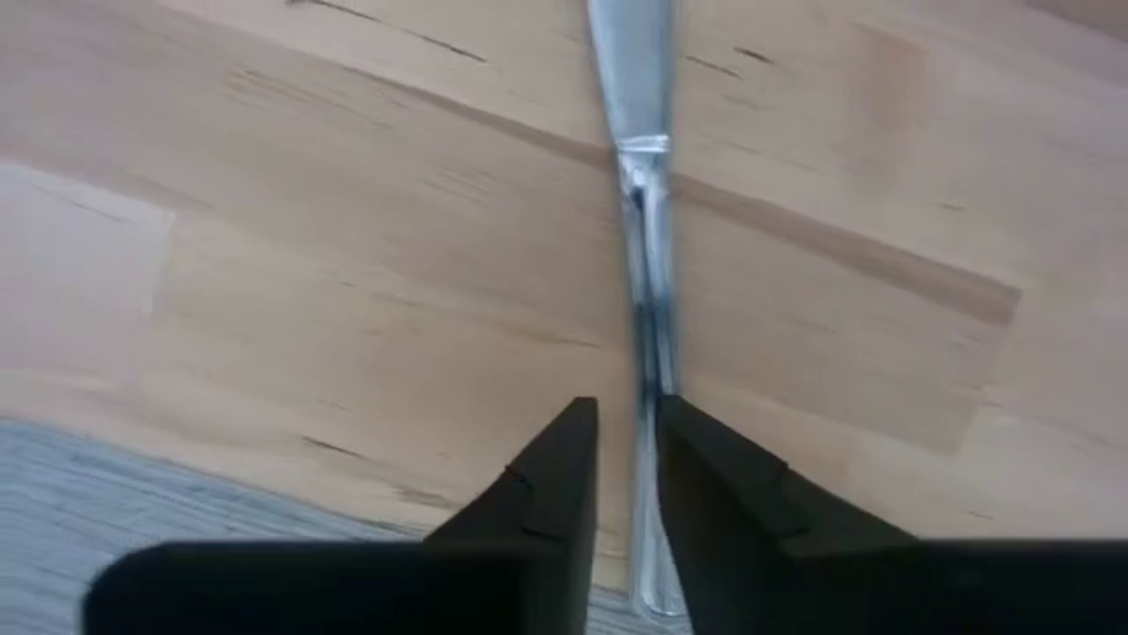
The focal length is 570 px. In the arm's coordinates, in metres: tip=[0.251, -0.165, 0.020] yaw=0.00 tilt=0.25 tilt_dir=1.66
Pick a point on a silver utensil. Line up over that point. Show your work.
Silver utensil: at (644, 265)
Where the gripper would land: (612, 384)
Gap right in the image ≈ 0.007 m
Gap up in the image ≈ 0.028 m
Image right, in the arm's axes = (cos(yaw), sin(yaw)) = (cos(0.00), sin(0.00)) = (1.000, 0.000)
Image up, in the arm's axes = (-sin(yaw), cos(yaw)) = (0.000, 1.000)
Move = gap right * image right + gap up * image up = 0.007 * (1.000, 0.000) + 0.028 * (0.000, 1.000) = (0.007, 0.028) m
Target = tip + move = (0.251, -0.165) + (0.007, 0.028) = (0.258, -0.137) m
Distance to move = sqrt(0.007^2 + 0.028^2) = 0.029 m
Lined up before the move (within 0.02 m)? 0.029 >= 0.02, so no
